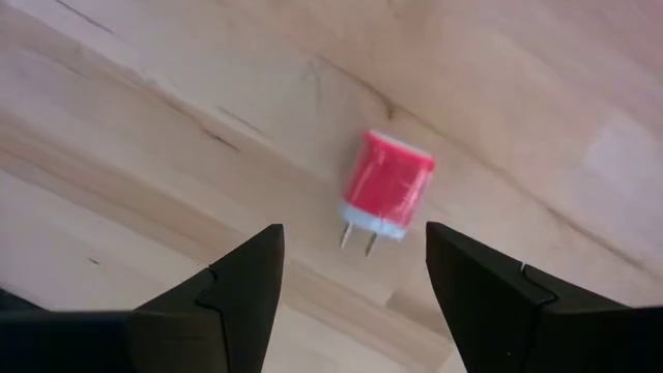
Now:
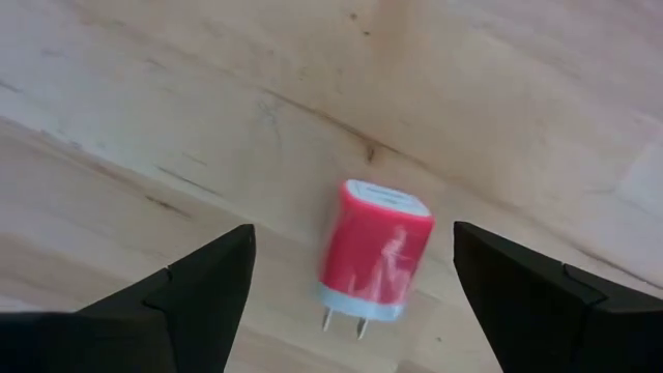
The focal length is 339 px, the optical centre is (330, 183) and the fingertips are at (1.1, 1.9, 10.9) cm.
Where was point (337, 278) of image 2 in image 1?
[358, 198]
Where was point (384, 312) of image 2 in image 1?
[394, 230]
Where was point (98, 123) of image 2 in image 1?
[175, 66]
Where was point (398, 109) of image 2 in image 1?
[416, 79]
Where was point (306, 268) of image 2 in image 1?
[328, 193]
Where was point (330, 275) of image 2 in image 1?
[353, 195]
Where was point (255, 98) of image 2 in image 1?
[305, 60]
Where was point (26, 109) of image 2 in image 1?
[118, 49]
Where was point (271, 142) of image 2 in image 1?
[312, 95]
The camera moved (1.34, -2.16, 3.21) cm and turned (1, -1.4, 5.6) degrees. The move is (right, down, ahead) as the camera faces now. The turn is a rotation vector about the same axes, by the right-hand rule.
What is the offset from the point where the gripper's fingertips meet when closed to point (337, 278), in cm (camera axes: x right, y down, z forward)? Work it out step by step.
In image 1: (358, 198)
Lens distortion: small
Corrected for the turn = (358, 198) rotated by (-1, 1.4, -5.6) degrees = (368, 201)
Parallax in y = 201 - 278 = -77 px
Pixels from centre = 201 - 183 = 18 px
Depth = (focal length * move down - pixels from centre * move ahead) / parallax = (339 * (-2.16) - 18 * 3.21) / (-77) = (-732.24 - 57.78) / (-77) = -790.02 / (-77) = 10.3 cm
Right of the camera = (x - centre x) * depth / focal length = (337 - 330) * 10.3 / 339 = 0.2 cm
Down from the camera = (y - centre y) * depth / focal length = (278 - 183) * 10.3 / 339 = 2.9 cm
From the fingertips = (right, down, depth) - fingertips = (0.2, 2.9, 10.3) - (1.1, 1.9, 10.9) = (-0.9, 1.0, -0.6) cm
Is that point where the fingertips would close? yes
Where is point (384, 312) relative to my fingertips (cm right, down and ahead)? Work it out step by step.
In image 1: (394, 230)
Lens distortion: small
Corrected for the turn = (394, 230) rotated by (-1, 1.4, -5.6) degrees = (407, 229)
Parallax in y = 229 - 312 = -83 px
Pixels from centre = 229 - 183 = 46 px
Depth = (focal length * move down - pixels from centre * move ahead) / parallax = (339 * (-2.16) - 46 * 3.21) / (-83) = (-732.24 - 147.66) / (-83) = -879.9 / (-83) = 10.6 cm
Right of the camera = (x - centre x) * depth / focal length = (384 - 330) * 10.6 / 339 = 1.7 cm
Down from the camera = (y - centre y) * depth / focal length = (312 - 183) * 10.6 / 339 = 4.0 cm
From the fingertips = (right, down, depth) - fingertips = (1.7, 4.0, 10.6) - (1.1, 1.9, 10.9) = (0.6, 2.1, -0.3) cm
Is that point where the fingertips would close? no
